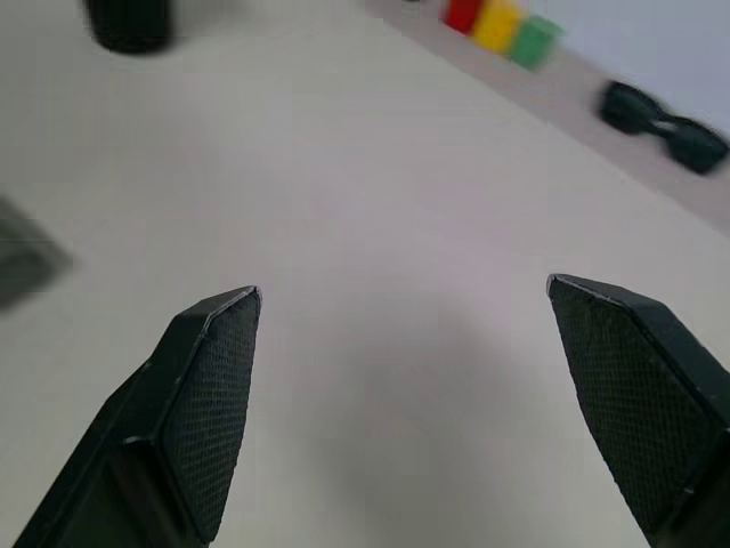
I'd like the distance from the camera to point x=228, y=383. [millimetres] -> ~80mm
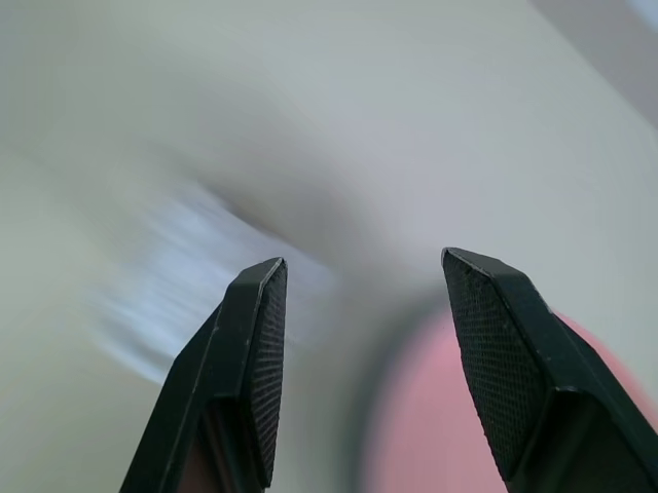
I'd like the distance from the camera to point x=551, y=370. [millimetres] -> ~59mm
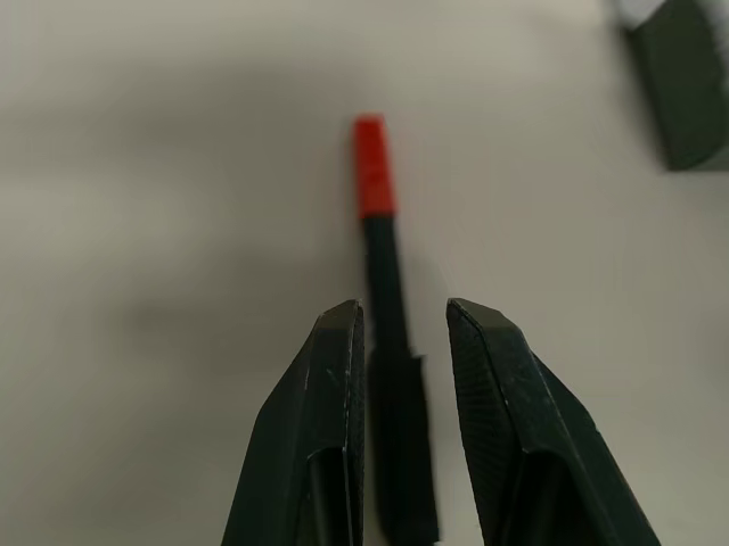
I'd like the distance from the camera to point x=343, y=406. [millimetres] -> ~63mm
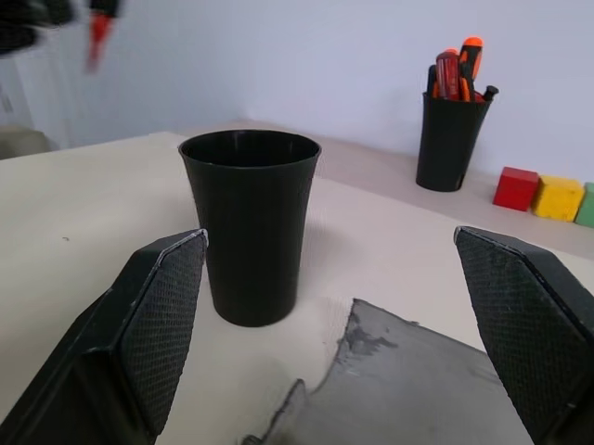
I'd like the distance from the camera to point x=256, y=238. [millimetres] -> ~207mm
